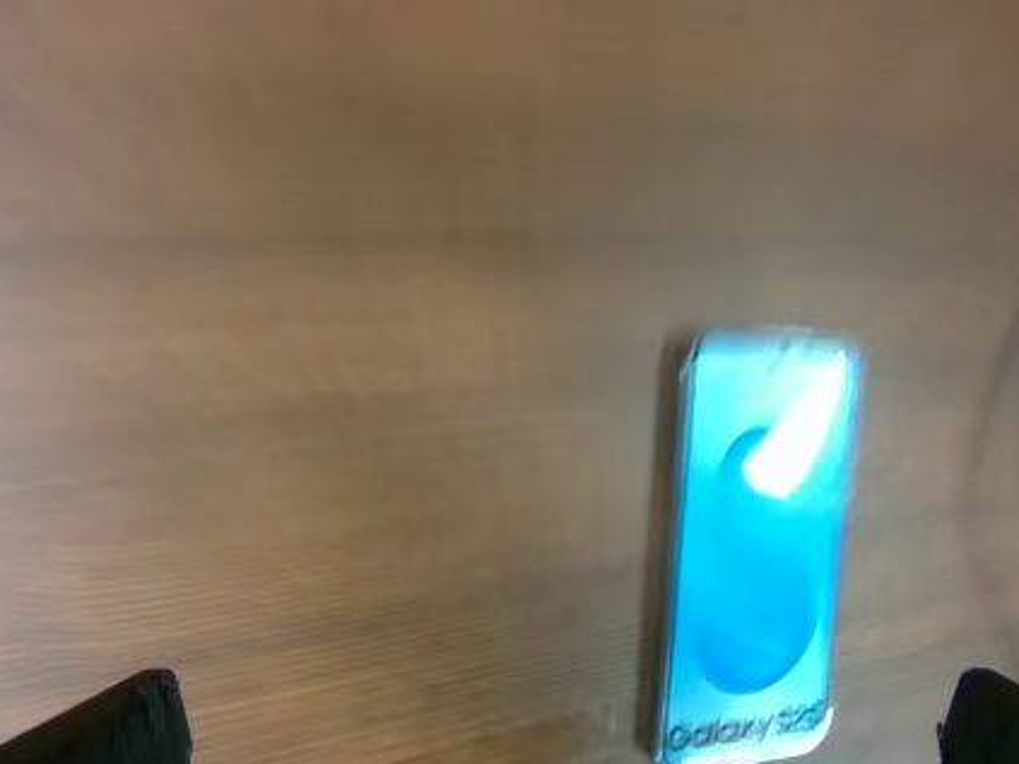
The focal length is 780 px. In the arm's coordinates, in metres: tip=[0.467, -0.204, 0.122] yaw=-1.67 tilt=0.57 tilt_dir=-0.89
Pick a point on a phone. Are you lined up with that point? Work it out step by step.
Phone: at (767, 382)
Where the gripper would land: (368, 524)
Gap right in the image ≈ 0.129 m
Gap up in the image ≈ 0.042 m
Image right, in the arm's axes = (cos(yaw), sin(yaw)) = (cos(-1.67), sin(-1.67)) = (-0.099, -0.995)
Image up, in the arm's axes = (-sin(yaw), cos(yaw)) = (0.995, -0.099)
Move = gap right · image right + gap up · image up = 0.129 · (-0.099, -0.995) + 0.042 · (0.995, -0.099) = (0.029, -0.133) m
Goal = tip + move = (0.467, -0.204) + (0.029, -0.133) = (0.496, -0.337) m
Length of the move = √(0.029² + (-0.133)²) = 0.136 m
Lined up (within 0.02 m)? 0.136 ≥ 0.02, so no
